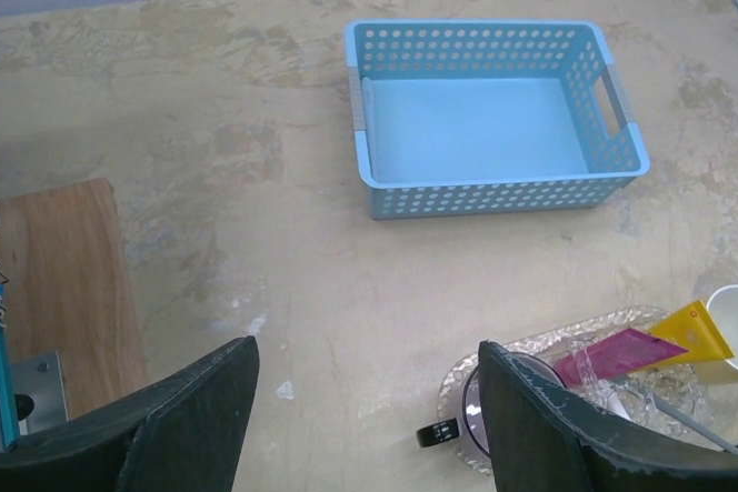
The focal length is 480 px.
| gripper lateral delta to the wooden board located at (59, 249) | 31.5 cm left |
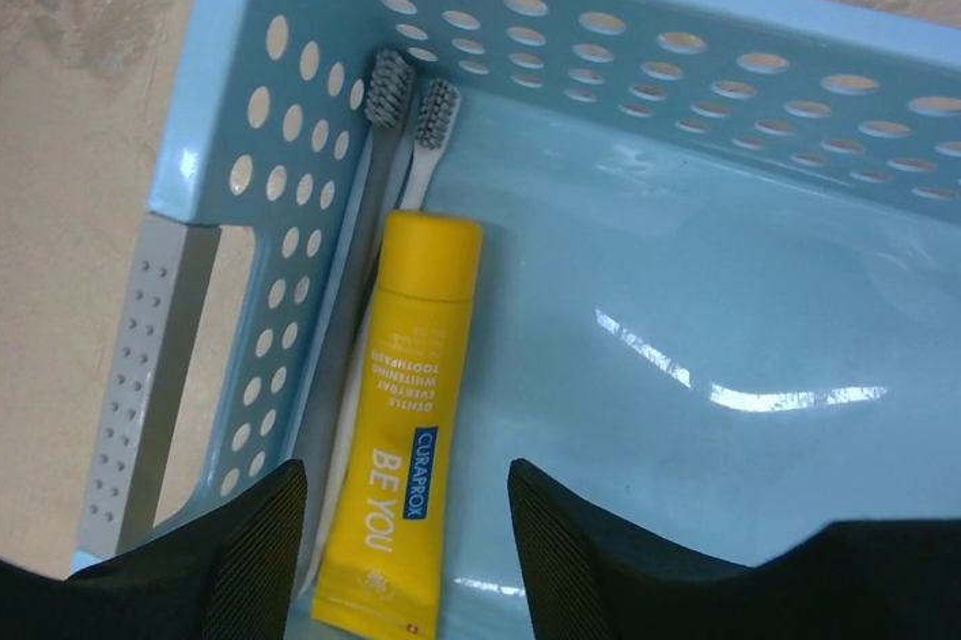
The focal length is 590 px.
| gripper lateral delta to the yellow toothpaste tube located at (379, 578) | 1.0 cm left |
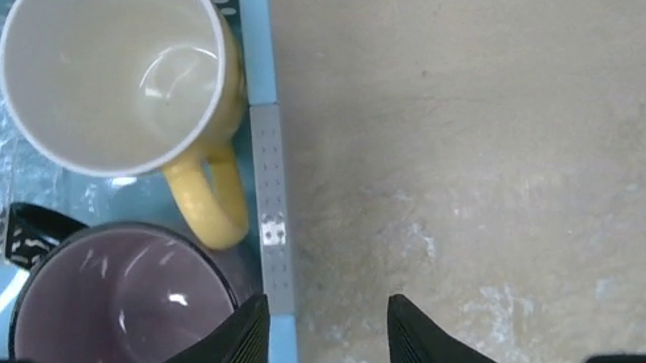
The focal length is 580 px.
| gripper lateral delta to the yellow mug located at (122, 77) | 8.9 cm left |
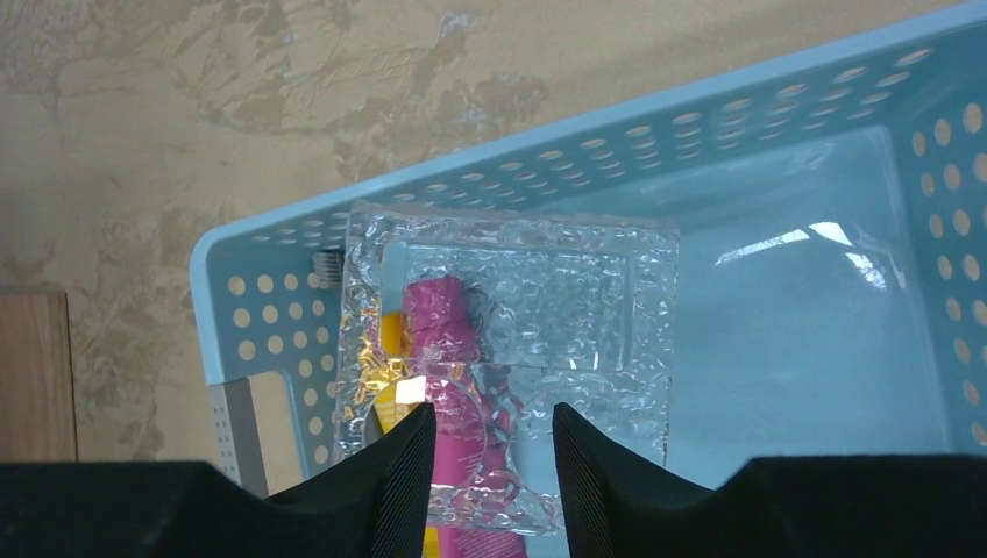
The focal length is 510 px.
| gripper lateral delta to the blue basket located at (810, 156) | 12.9 cm right |
